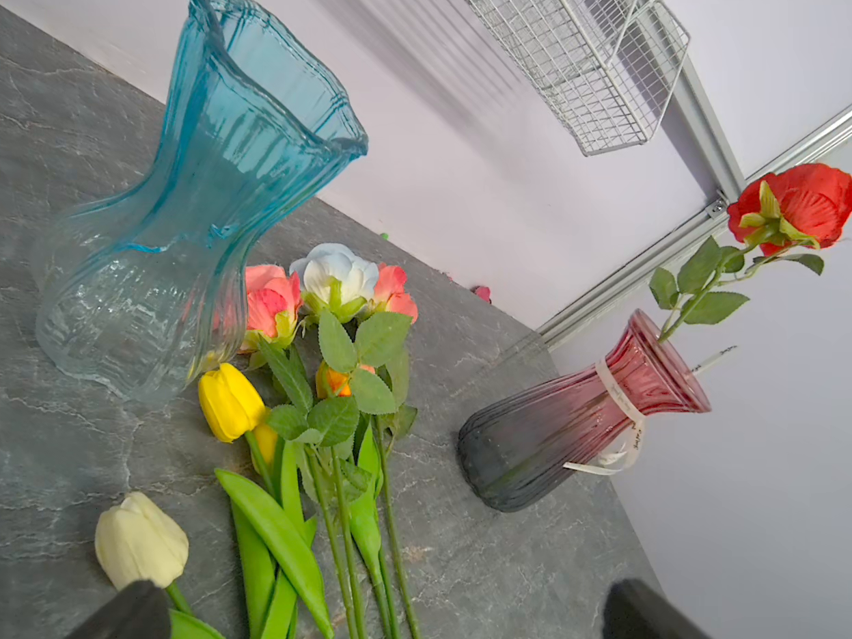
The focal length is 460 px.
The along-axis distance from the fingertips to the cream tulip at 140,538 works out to 0.089 m.
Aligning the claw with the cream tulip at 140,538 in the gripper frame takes 0.109 m to the left and 0.082 m down.
